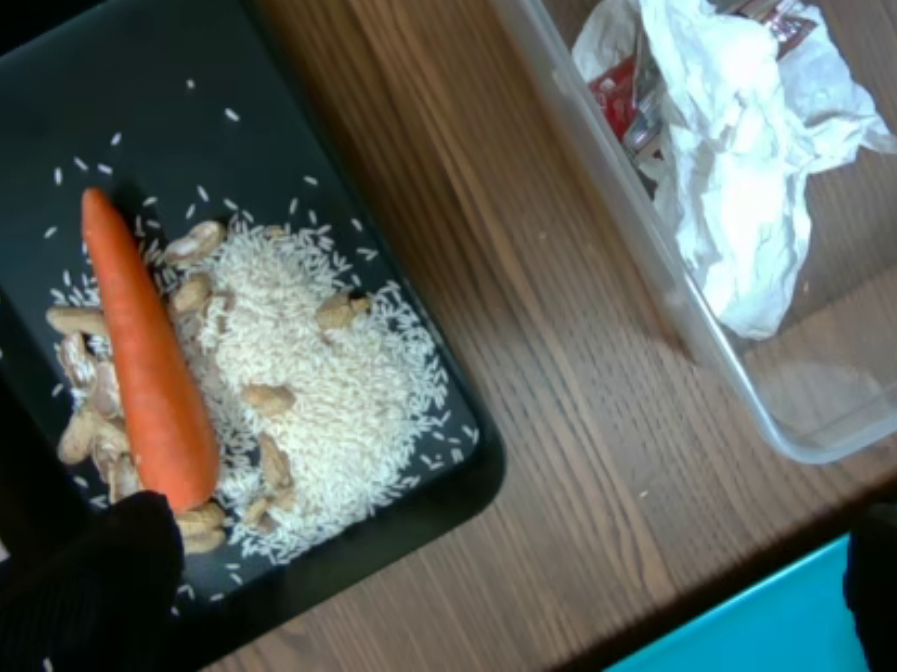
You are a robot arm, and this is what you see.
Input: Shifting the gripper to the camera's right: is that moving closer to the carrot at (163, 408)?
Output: No
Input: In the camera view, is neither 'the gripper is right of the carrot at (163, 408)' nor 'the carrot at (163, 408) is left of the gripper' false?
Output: Yes
